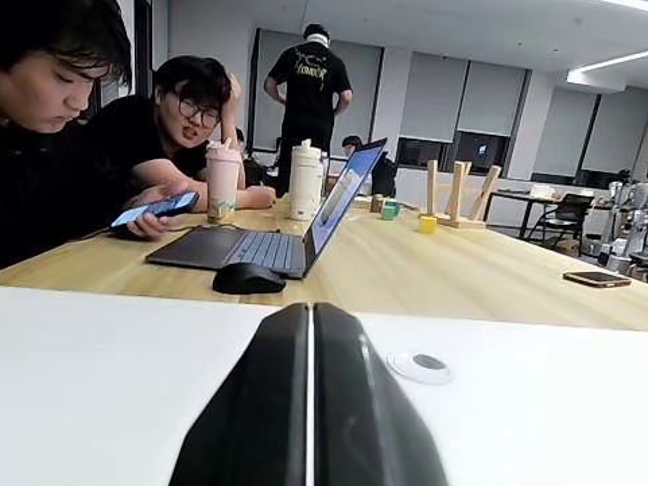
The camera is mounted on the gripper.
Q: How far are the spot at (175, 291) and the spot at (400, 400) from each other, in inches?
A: Approx. 18.0 inches.
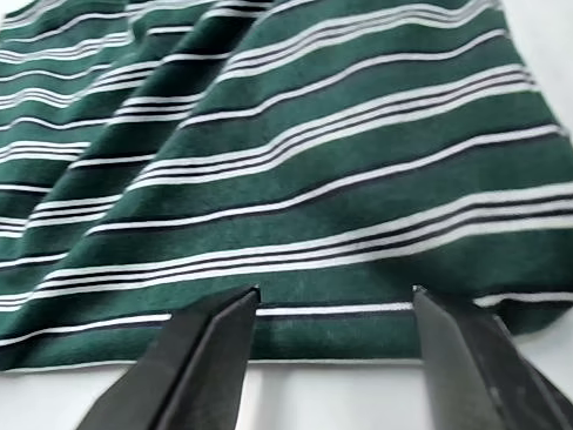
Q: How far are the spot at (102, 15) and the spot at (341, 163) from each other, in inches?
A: Approx. 8.2 inches.
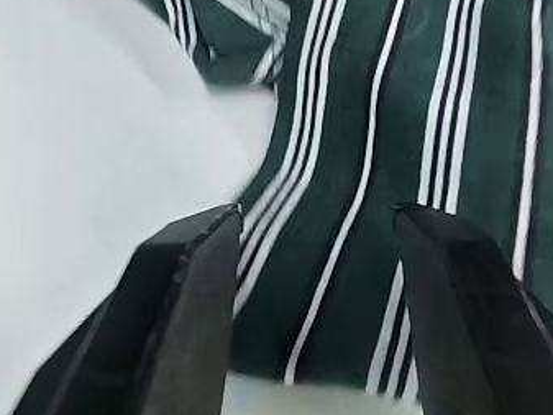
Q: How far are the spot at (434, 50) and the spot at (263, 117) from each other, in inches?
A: Approx. 2.4 inches.
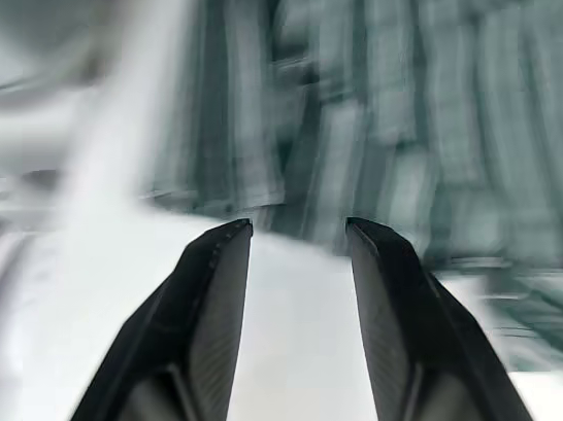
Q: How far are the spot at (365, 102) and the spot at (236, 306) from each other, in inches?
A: Approx. 6.7 inches.
